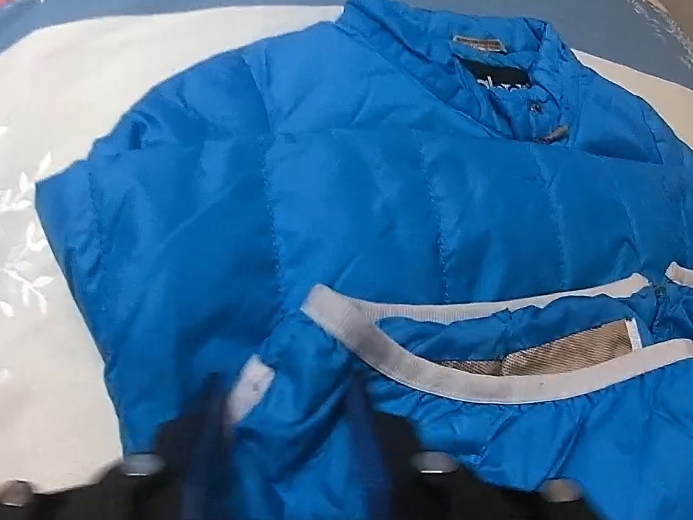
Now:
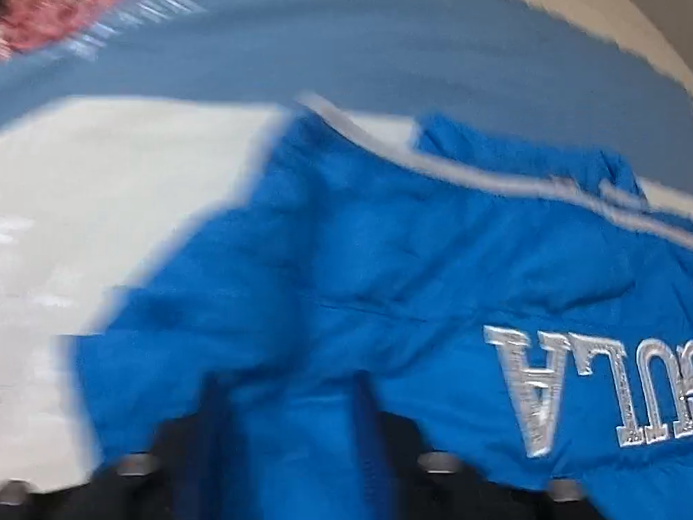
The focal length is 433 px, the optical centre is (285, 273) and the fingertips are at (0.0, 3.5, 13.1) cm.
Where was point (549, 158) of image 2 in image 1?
[473, 22]
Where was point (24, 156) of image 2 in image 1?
out of view
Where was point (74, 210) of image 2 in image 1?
[51, 111]
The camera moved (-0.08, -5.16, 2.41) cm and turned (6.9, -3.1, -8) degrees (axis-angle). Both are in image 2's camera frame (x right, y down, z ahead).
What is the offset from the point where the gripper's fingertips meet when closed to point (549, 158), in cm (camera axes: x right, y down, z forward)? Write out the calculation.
In image 1: (473, 22)
Lens distortion: too large to triangulate
Depth ≈ 22.7 cm
Right of the camera ≈ 16.4 cm
Down from the camera ≈ -7.2 cm
From the fingertips = (right, down, depth) − fingertips = (16.4, -7.2, 22.7) − (0.0, 3.5, 13.1) = (16.4, -10.7, 9.6) cm
Between the fingers? no
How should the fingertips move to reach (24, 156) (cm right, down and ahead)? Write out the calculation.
In image 1: out of view, so can't triangulate
Depth ≈ 22.4 cm
Right of the camera ≈ -16.1 cm
Down from the camera ≈ -7.2 cm
From the fingertips = (right, down, depth) − fingertips = (-16.1, -7.2, 22.4) − (0.0, 3.5, 13.1) = (-16.1, -10.7, 9.3) cm
Between the fingers? no
